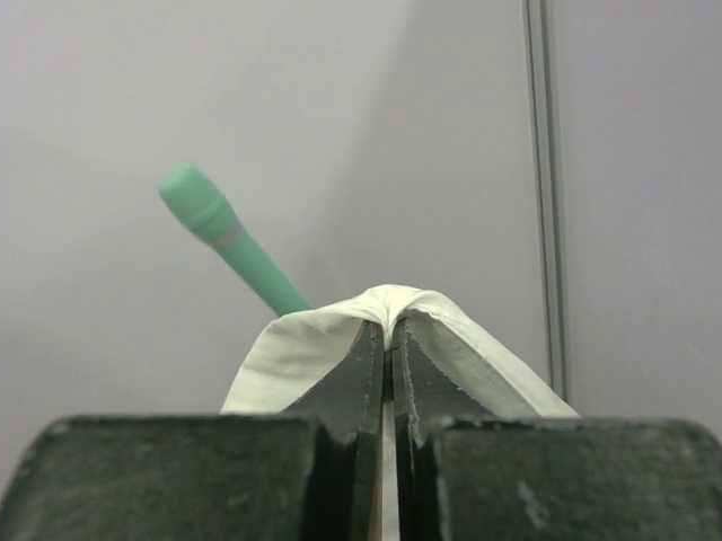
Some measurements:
The real-world distance between the point at x=237, y=463 and the point at x=571, y=55 is approximately 684mm.
The extra depth of the point at x=355, y=158 over the point at x=237, y=463 is 649mm.
Given the point at x=297, y=220 and the point at x=404, y=338, the farther one from the lens is the point at x=297, y=220.
The camera's distance to the point at x=241, y=259 comes out to 459mm.
Between the point at x=571, y=55 and the point at x=73, y=343, the one lying at greater depth is the point at x=73, y=343.
